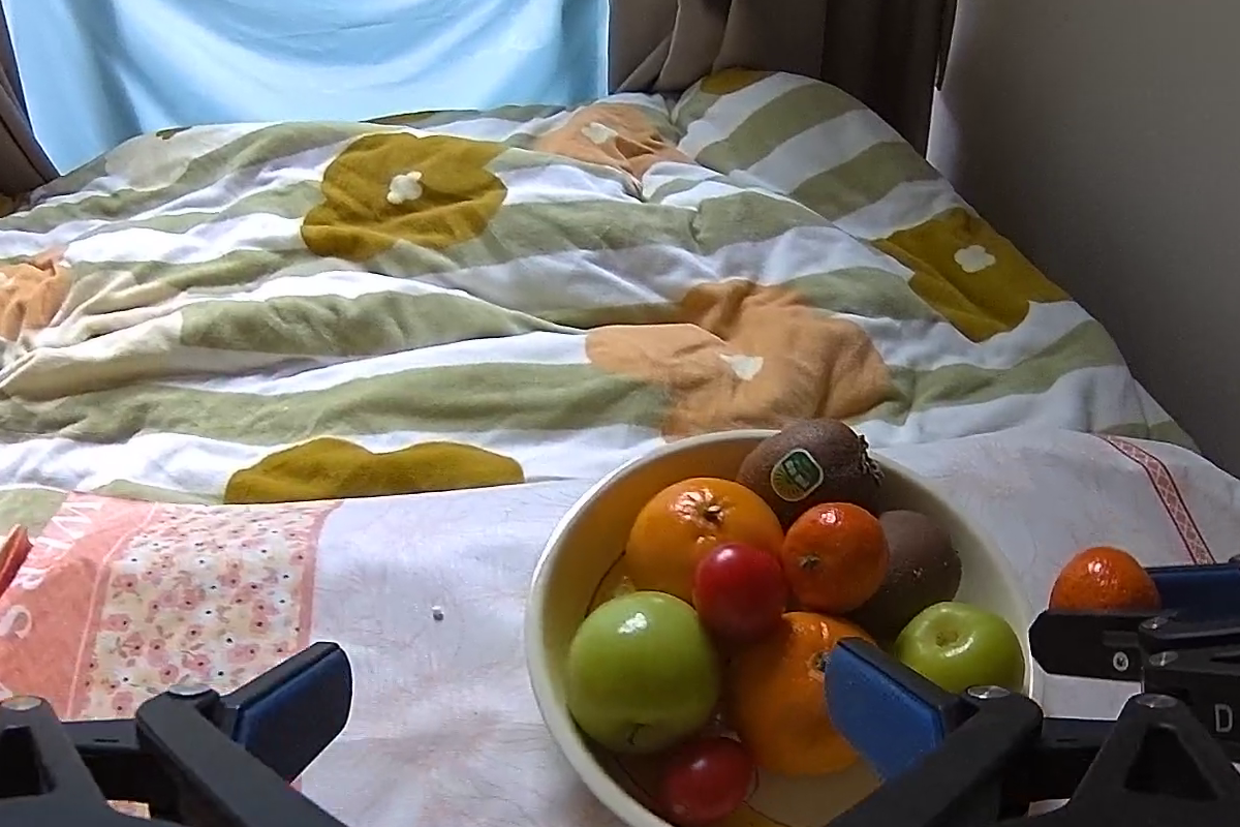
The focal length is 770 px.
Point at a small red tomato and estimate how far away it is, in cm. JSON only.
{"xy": [740, 589], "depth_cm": 24.3}
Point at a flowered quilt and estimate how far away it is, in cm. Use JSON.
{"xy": [435, 300], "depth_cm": 75.8}
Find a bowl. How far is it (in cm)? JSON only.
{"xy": [579, 567], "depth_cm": 30.0}
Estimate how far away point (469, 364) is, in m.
0.681
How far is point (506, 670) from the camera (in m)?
0.294
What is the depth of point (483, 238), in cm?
80.0
